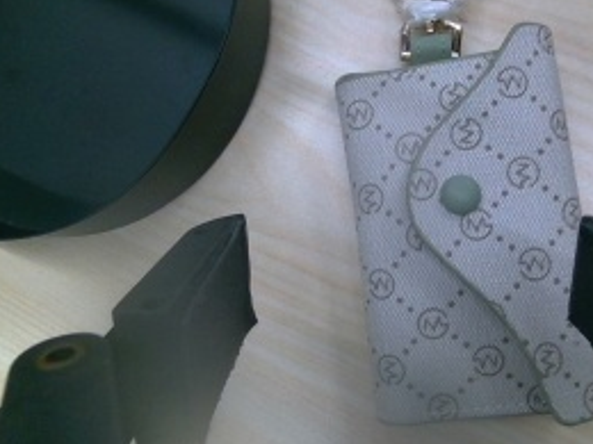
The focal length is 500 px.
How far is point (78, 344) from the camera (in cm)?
6.4
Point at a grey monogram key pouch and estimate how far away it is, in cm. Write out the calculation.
Position in the image: (457, 133)
Edge pixels: (440, 62), (495, 415)
Size in the image = √((495 - 440)² + (415 - 62)²) = 357 px
Physical size ≈ 9.9 cm
Distance from the camera = focal length × physical size / size in the image = 500 × 9.9 / 357 = 13.9 cm
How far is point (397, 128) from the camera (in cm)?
13.7
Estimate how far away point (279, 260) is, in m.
0.163
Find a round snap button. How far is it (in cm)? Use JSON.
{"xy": [459, 187], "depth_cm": 12.8}
